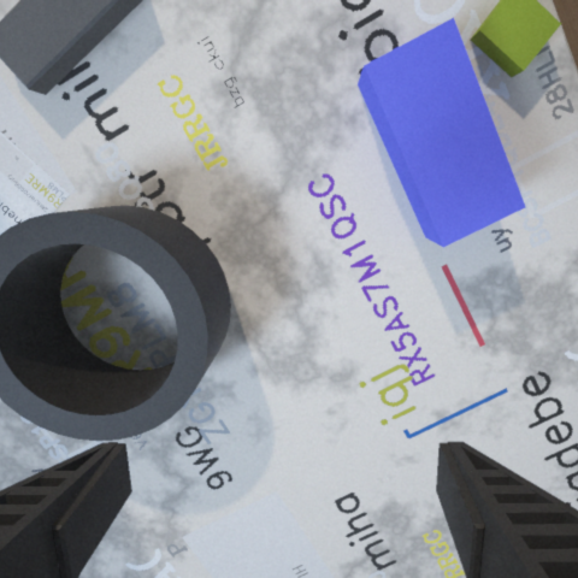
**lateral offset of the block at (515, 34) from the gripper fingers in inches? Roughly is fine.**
right: 4 inches

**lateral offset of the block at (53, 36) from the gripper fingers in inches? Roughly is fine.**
left: 4 inches

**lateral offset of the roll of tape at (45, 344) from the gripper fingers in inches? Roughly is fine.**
left: 5 inches

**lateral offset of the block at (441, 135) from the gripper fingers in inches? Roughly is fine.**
right: 2 inches

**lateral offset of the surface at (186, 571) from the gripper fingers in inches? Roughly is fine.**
left: 3 inches

